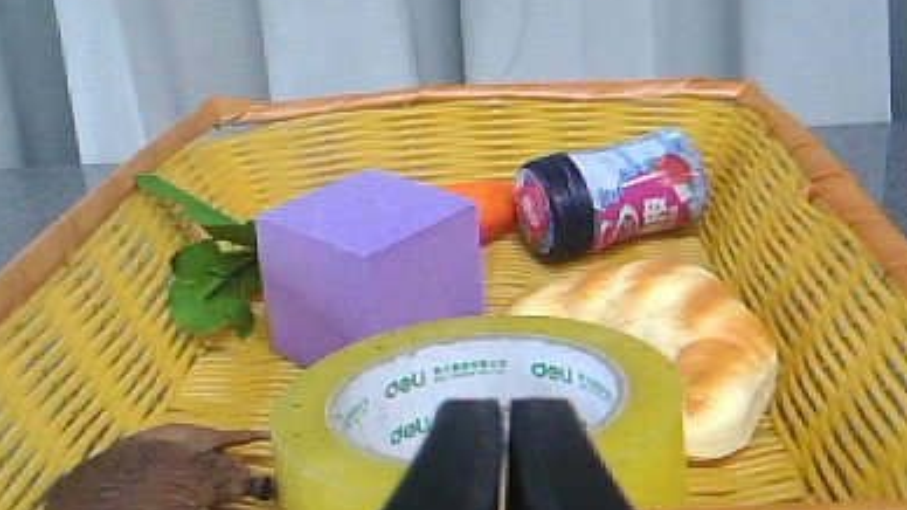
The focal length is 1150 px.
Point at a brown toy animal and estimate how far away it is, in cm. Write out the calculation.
Position in the image: (162, 480)
Edge pixels: (50, 490), (255, 473)
Size in the image = sqrt((255 - 50)**2 + (490 - 473)**2) = 206 px
True size ~ 5.3 cm
Depth = focal length * true size / size in the image = 1150 * 5.3 / 206 = 29.6 cm
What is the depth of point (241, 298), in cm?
47.5
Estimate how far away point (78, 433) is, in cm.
35.4
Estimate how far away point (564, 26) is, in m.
0.731
